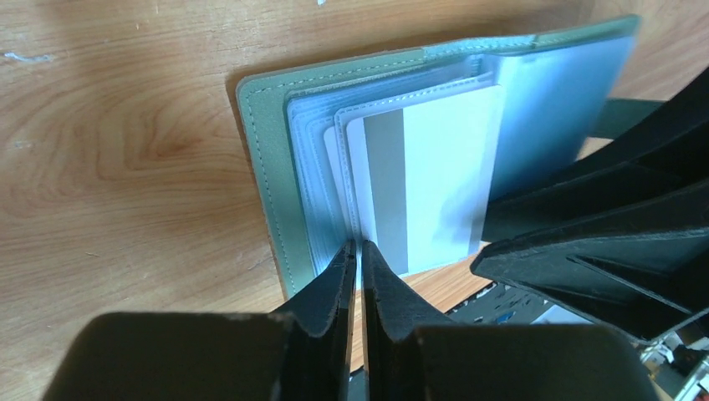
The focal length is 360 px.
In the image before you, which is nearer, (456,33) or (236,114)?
(236,114)

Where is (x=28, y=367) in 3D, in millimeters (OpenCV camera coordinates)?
(-98, 48, 106)

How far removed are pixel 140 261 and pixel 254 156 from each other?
1.84 inches

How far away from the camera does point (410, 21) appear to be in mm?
119

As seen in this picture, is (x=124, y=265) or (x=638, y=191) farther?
(x=638, y=191)

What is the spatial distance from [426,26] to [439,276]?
5.81 inches

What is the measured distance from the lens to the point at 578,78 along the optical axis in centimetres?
13.7

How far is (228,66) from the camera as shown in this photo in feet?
0.312

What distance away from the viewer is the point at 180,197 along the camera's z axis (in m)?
0.106

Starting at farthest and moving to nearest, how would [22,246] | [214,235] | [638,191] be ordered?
[638,191], [214,235], [22,246]

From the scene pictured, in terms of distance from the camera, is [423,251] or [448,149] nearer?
[448,149]

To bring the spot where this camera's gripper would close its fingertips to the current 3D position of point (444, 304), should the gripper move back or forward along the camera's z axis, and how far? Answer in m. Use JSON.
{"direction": "forward", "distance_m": 0.099}

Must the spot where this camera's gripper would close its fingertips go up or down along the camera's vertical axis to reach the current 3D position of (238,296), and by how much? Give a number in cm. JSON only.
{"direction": "down", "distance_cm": 1.8}

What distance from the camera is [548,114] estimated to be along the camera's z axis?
14.3 cm

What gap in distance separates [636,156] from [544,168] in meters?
0.033

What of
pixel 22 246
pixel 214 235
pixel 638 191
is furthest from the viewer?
pixel 638 191

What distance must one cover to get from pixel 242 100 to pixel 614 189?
144 millimetres

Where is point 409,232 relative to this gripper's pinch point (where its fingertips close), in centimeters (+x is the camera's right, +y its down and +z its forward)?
(2.2, -0.6, 0.2)

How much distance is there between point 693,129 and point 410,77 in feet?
0.345

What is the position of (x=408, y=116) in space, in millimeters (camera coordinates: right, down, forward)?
(16, -29, 119)

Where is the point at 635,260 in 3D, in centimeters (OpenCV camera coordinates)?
(10.5, 2.1, 13.7)

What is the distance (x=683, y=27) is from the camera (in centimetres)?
23.9

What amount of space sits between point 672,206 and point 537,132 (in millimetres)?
52

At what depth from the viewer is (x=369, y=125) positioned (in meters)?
0.116

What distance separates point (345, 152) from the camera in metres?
0.120

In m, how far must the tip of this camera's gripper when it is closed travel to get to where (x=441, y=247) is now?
0.040

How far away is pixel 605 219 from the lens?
130 millimetres
